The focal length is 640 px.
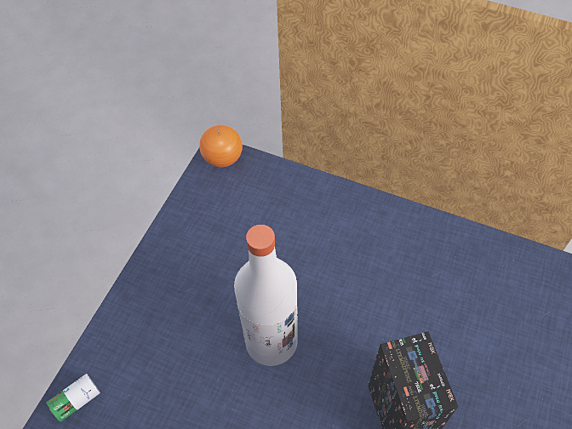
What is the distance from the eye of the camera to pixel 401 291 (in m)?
0.977

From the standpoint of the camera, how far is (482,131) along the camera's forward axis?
1.341 meters

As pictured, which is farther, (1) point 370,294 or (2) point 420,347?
(1) point 370,294

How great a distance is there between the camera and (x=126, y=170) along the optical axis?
7.288ft

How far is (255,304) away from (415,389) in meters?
0.208

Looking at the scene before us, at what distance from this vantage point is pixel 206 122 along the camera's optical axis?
7.644 ft

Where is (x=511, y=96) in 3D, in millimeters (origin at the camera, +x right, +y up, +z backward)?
(437, 229, -1234)

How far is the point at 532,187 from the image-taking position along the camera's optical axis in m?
1.417

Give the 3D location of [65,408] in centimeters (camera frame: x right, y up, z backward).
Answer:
(-29.2, -25.8, -86.7)

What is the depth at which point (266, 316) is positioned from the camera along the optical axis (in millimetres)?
770

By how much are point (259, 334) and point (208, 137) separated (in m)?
0.382

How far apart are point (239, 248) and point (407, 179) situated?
68.1 cm

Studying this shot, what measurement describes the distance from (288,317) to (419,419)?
0.645 ft

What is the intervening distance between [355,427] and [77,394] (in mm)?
375

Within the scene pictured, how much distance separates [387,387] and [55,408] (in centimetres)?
43.8

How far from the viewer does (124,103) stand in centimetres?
238.4

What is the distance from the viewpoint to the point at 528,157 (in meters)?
1.346

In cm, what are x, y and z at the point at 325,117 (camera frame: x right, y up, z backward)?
(9.3, 22.7, -151.5)

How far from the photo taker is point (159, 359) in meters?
0.930
